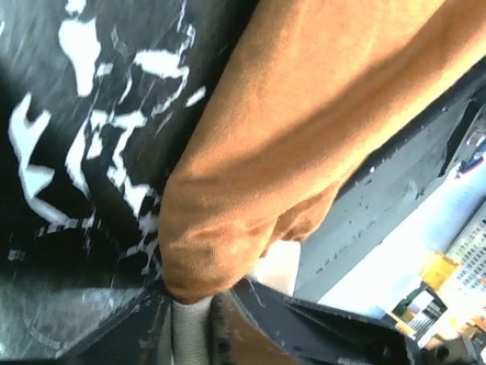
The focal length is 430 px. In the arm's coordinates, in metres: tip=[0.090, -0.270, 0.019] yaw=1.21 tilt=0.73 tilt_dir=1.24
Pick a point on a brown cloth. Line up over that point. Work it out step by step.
Brown cloth: at (349, 45)
Going straight down, the gripper lands at: (175, 268)
Error right in the image: about 0.045 m
Error up in the image: about 0.075 m
Image right, in the arm's axes = (cos(yaw), sin(yaw)) = (cos(1.21), sin(1.21)) = (0.353, 0.936)
Image up, in the arm's axes = (-sin(yaw), cos(yaw)) = (-0.936, 0.353)
Move = error right * image right + error up * image up = 0.045 * (0.353, 0.936) + 0.075 * (-0.936, 0.353) = (-0.054, 0.069) m
Target = tip + move = (0.090, -0.270) + (-0.054, 0.069) = (0.036, -0.201) m
Distance to move = sqrt((-0.054)^2 + 0.069^2) = 0.088 m
Lined up already (within 0.02 m)? 0.088 >= 0.02, so no
